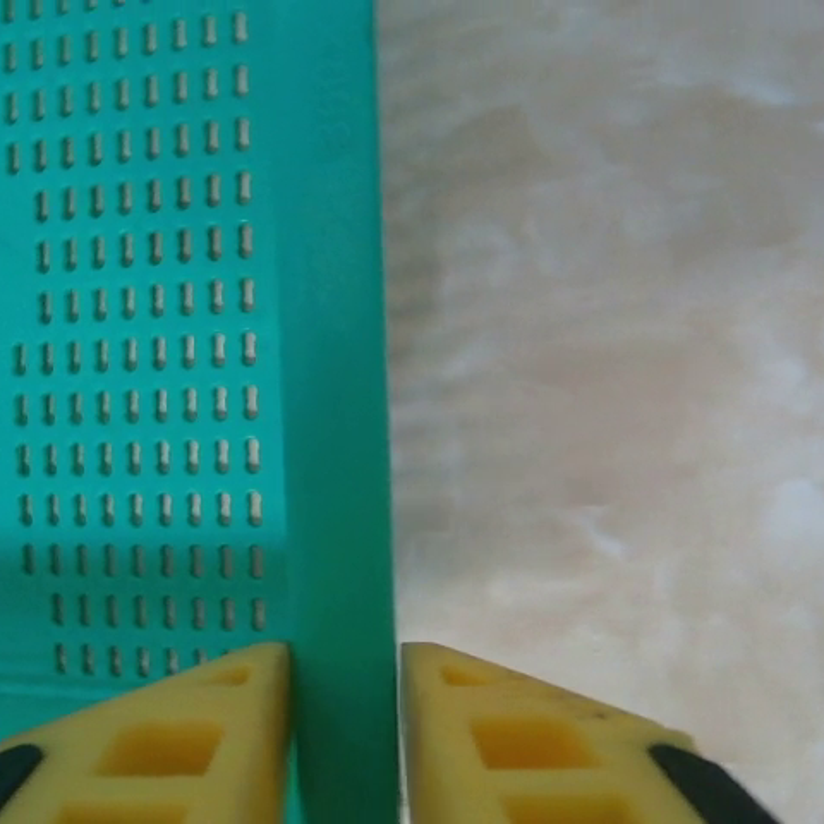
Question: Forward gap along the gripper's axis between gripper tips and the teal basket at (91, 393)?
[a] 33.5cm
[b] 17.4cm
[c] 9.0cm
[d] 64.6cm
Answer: c

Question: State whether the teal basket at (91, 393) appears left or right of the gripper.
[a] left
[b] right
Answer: a

